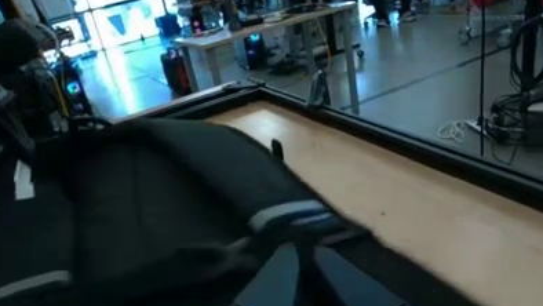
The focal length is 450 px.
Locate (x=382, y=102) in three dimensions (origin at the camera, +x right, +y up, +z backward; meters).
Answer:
(0.767, 0.343, -3.169)

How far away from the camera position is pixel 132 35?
438.7cm

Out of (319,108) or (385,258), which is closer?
(385,258)

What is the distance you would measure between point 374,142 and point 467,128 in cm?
226.2

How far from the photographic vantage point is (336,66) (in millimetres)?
3745

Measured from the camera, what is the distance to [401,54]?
158.23 inches

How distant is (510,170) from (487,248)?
3.81 inches

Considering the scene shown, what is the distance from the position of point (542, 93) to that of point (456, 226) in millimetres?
2530

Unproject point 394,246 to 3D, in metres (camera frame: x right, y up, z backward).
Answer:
(0.098, -0.074, -0.355)

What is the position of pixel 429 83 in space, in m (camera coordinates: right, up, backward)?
(1.153, 0.503, -3.361)

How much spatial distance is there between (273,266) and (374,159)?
1.399ft

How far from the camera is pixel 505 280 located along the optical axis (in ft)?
0.98

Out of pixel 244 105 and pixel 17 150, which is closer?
pixel 17 150

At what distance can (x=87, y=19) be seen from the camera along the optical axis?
422.6cm

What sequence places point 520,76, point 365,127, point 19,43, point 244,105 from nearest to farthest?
point 19,43 → point 365,127 → point 244,105 → point 520,76

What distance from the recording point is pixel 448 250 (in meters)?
0.34

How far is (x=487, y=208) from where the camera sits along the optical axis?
0.38 m

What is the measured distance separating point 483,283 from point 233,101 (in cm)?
55.3

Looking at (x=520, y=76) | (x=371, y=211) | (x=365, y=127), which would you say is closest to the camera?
(x=371, y=211)

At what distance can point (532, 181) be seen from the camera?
0.38 metres

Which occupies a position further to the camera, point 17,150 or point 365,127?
point 365,127

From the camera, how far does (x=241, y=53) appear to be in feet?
12.58

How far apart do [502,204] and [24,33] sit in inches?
16.03
